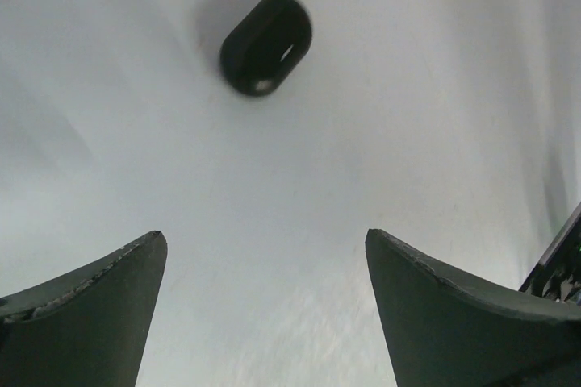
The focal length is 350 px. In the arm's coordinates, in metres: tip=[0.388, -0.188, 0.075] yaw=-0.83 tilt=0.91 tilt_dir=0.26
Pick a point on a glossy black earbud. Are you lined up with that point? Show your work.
Glossy black earbud: pixel (265, 47)
Spot straight below the gripper: (210, 217)
Offset right in the picture ≈ 0.023 m
Offset up in the picture ≈ 0.093 m
Picture right, in the arm's axes = (cos(yaw), sin(yaw)) = (cos(-0.83), sin(-0.83)) = (0.675, -0.738)
Picture up, in the arm's axes = (-sin(yaw), cos(yaw)) = (0.738, 0.675)
Move = offset right * picture right + offset up * picture up = 0.023 * (0.675, -0.738) + 0.093 * (0.738, 0.675) = (0.084, 0.046) m
Target = tip + move = (0.388, -0.188) + (0.084, 0.046) = (0.472, -0.142) m
Distance to move = sqrt(0.084^2 + 0.046^2) = 0.096 m
Lined up (within 0.02 m)? 0.096 >= 0.02, so no
